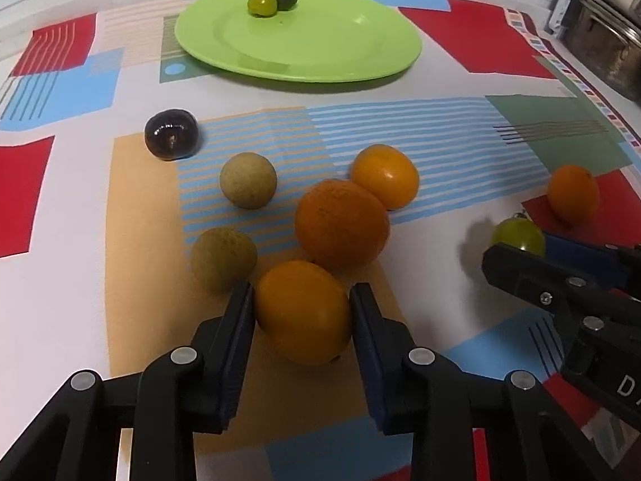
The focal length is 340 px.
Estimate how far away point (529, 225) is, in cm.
13.8
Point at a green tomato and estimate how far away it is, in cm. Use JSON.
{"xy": [519, 232], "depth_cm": 13.7}
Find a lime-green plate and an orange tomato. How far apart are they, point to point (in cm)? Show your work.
Lime-green plate: pixel (338, 35), depth ≈ 29.0 cm
Orange tomato: pixel (385, 171), depth ≈ 16.0 cm
Gap in the image plane ≈ 14.1 cm
Depth gap = 29.0 − 16.0 = 13.0 cm
Distance = √(gap in the image plane² + depth gap²) = √(14.1² + 13.0²) = 19.2 cm
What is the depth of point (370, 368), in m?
0.083
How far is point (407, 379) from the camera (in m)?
0.073
